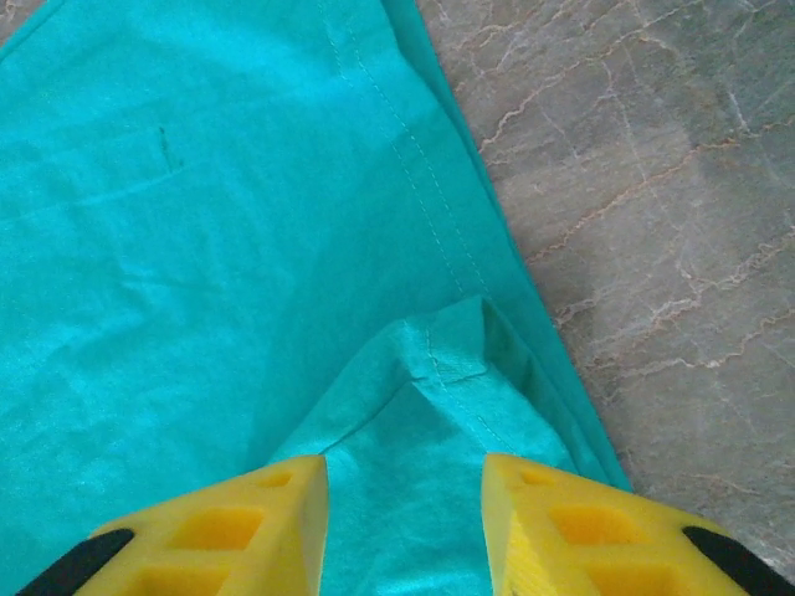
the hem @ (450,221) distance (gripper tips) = 3 inches
